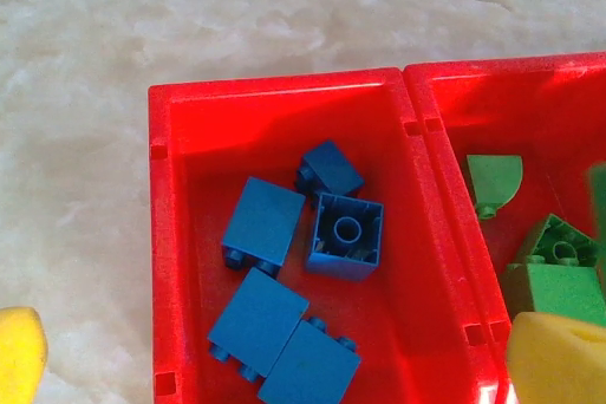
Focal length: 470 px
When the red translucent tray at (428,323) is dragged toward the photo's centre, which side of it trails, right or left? Right
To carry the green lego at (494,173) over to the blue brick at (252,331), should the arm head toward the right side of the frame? No
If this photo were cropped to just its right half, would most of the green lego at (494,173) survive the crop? Yes
